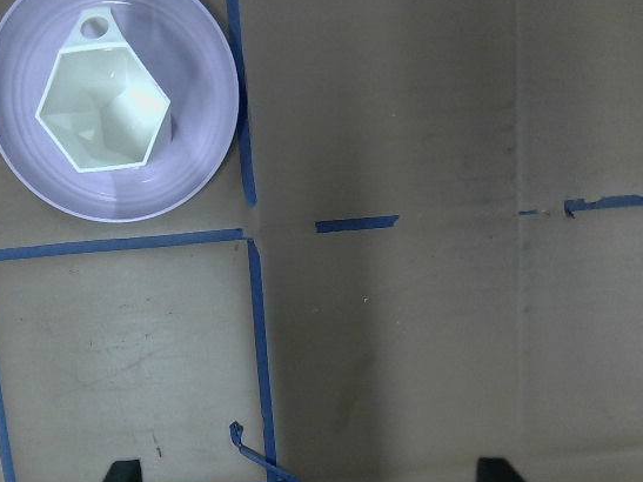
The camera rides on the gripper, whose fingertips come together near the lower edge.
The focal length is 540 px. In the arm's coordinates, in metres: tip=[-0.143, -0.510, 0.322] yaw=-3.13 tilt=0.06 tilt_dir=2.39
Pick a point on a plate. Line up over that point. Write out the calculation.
Plate: at (166, 25)
Spot straight below the gripper: (268, 280)
Error right in the image ≈ -0.081 m
Error up in the image ≈ 0.214 m
Image right, in the arm's axes = (cos(yaw), sin(yaw)) = (cos(-3.13), sin(-3.13)) = (-1.000, -0.012)
Image up, in the arm's axes = (-sin(yaw), cos(yaw)) = (0.012, -1.000)
Move = error right × image right + error up × image up = -0.081 × (-1.000, -0.012) + 0.214 × (0.012, -1.000) = (0.084, -0.213) m
New position = tip + move = (-0.143, -0.510) + (0.084, -0.213) = (-0.059, -0.723) m
Length of the move = √(0.084² + (-0.213)²) = 0.229 m
Already lined up (within 0.02 m)? 0.229 ≥ 0.02, so no
